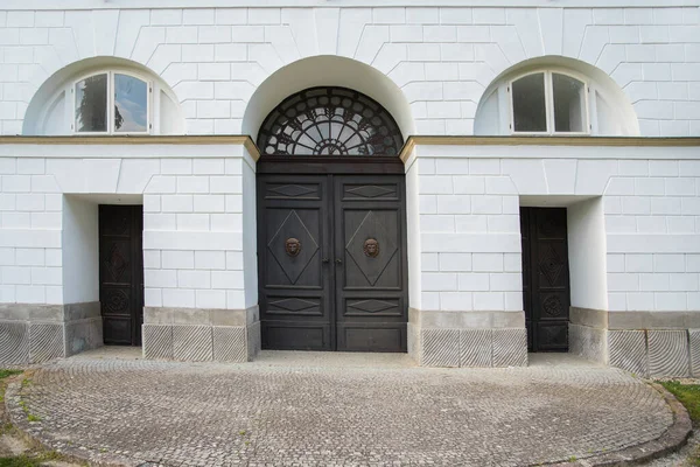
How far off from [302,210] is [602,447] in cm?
519

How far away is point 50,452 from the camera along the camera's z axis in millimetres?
3998

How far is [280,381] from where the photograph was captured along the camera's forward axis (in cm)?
590

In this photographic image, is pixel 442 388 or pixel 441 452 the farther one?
pixel 442 388

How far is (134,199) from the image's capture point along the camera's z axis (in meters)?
7.33

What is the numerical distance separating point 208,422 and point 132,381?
1.73 meters

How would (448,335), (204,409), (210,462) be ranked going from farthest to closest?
(448,335) → (204,409) → (210,462)

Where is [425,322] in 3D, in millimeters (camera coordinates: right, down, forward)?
(1025, 1216, 6895)

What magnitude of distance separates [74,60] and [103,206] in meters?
2.14

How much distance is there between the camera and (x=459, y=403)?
521 centimetres

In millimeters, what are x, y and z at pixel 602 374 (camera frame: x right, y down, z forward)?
(3240, 1803, 6492)

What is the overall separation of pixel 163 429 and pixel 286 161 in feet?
15.2

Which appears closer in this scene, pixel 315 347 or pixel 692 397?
pixel 692 397

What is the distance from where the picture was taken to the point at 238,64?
7086 mm

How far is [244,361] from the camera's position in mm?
6883

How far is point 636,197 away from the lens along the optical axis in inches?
276

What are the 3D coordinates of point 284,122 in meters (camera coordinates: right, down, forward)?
(-1.06, -1.80, 8.16)

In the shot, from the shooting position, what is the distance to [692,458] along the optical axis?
14.0 feet

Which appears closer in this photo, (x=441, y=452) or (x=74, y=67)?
(x=441, y=452)

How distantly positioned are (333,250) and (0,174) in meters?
4.80

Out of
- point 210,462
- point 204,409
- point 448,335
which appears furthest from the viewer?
point 448,335

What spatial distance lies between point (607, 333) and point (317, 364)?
3.96 metres

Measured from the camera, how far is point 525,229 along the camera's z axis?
7.93 m
